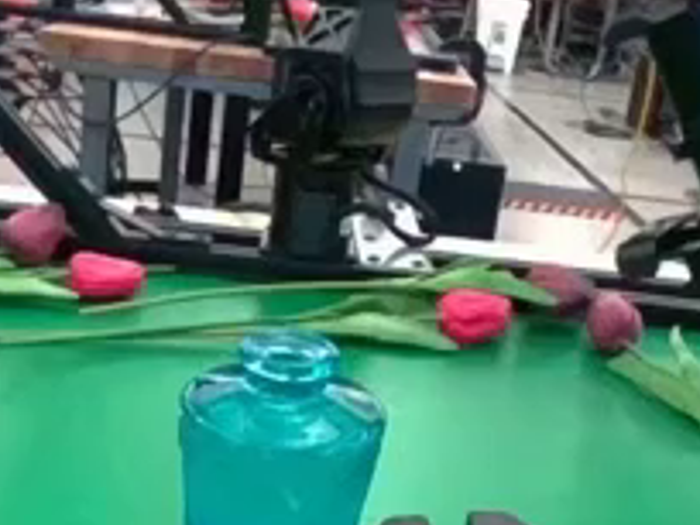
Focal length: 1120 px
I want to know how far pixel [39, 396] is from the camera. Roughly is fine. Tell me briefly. 54 centimeters.
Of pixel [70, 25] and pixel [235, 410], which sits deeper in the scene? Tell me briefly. My answer is pixel [70, 25].
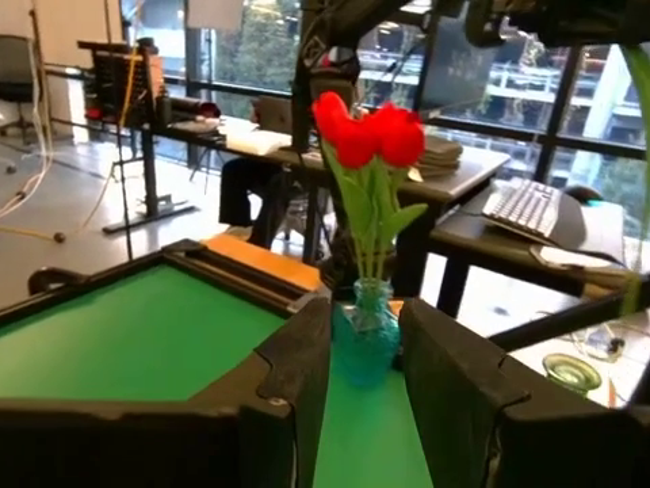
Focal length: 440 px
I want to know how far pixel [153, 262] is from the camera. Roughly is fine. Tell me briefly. 78 centimeters.
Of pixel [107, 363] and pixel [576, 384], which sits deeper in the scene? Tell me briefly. My answer is pixel [107, 363].
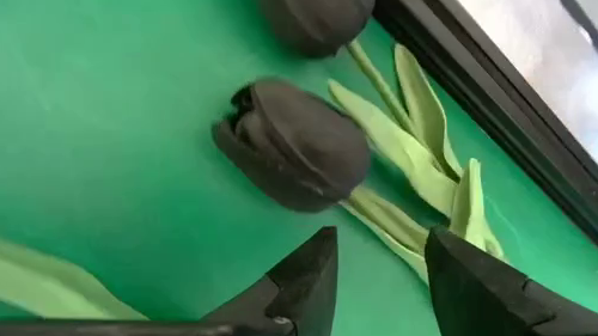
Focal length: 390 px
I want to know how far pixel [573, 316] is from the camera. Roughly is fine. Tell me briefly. 6 centimeters.
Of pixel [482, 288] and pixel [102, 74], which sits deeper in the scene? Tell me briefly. My answer is pixel [102, 74].
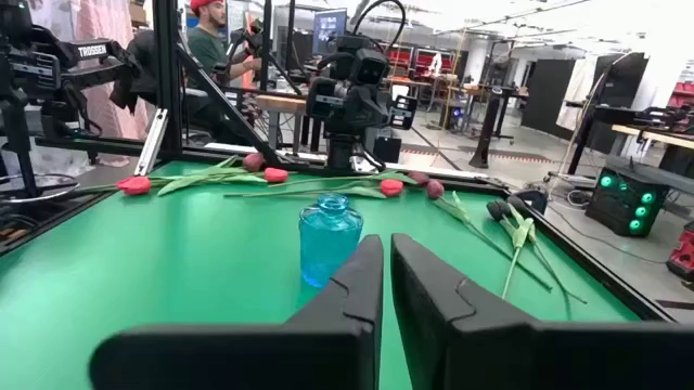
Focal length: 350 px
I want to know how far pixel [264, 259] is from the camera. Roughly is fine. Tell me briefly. 43 centimeters.
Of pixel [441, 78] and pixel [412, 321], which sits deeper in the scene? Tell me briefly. My answer is pixel [441, 78].
